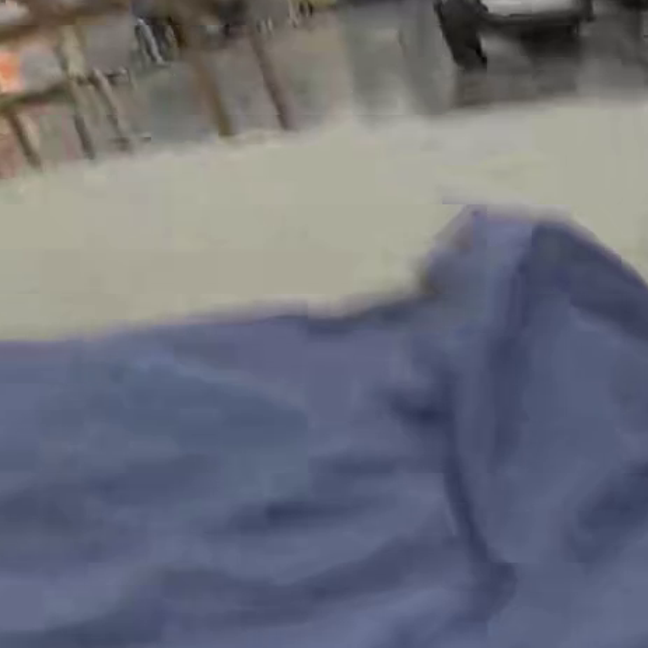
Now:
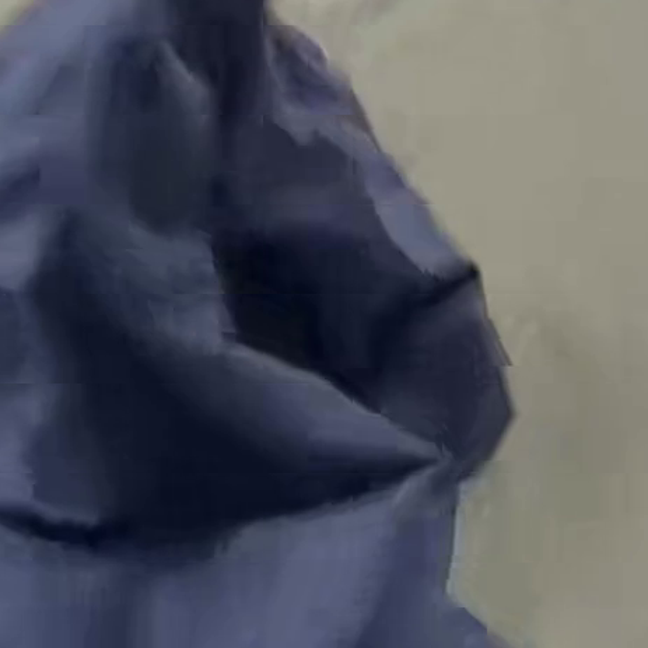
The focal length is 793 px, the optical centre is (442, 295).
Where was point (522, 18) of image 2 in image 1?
out of view
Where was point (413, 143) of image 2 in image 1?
out of view
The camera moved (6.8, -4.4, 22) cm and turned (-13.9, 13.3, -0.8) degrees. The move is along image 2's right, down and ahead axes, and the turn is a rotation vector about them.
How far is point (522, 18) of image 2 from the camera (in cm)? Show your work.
Match in image 1: out of view, so can't triangulate
Depth by eye ≈ 40.1 cm
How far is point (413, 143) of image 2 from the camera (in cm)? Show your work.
Match in image 1: out of view, so can't triangulate
Depth by eye ≈ 30.1 cm
